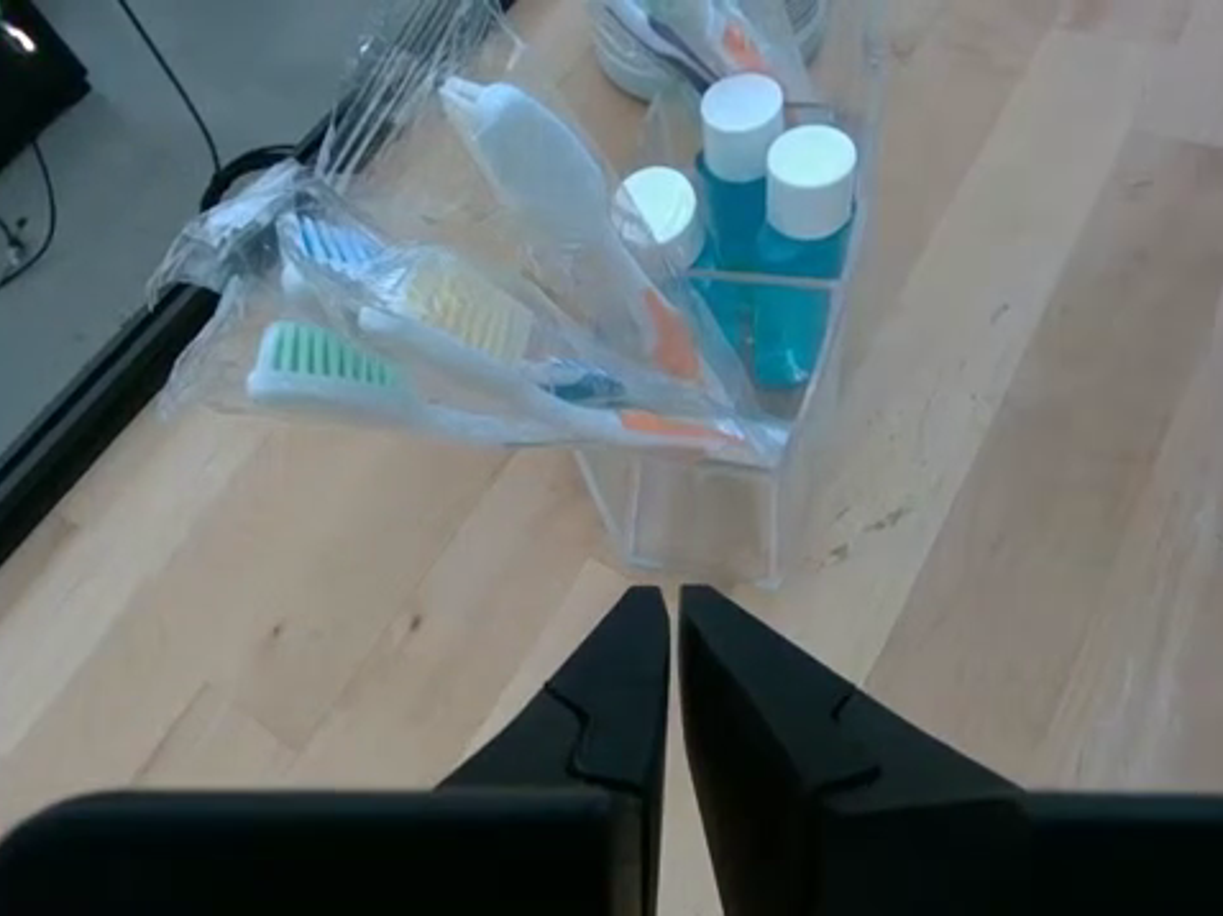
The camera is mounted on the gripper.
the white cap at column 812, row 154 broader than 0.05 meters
nope

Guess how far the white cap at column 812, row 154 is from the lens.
The camera depth at the white cap at column 812, row 154 is 0.211 meters.

